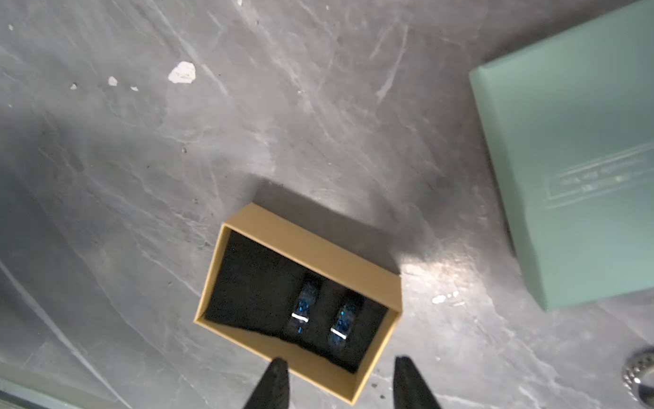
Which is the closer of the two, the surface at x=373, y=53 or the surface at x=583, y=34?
The surface at x=583, y=34.
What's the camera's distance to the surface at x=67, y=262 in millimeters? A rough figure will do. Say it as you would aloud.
One hundred eighty millimetres.
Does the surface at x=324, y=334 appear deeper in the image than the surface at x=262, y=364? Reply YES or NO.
NO.
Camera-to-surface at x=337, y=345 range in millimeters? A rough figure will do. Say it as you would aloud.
One hundred thirty-nine millimetres.
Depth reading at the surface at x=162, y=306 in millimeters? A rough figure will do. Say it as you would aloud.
One hundred seventy-six millimetres.
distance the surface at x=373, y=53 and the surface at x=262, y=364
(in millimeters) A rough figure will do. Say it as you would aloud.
One hundred fifty-three millimetres.
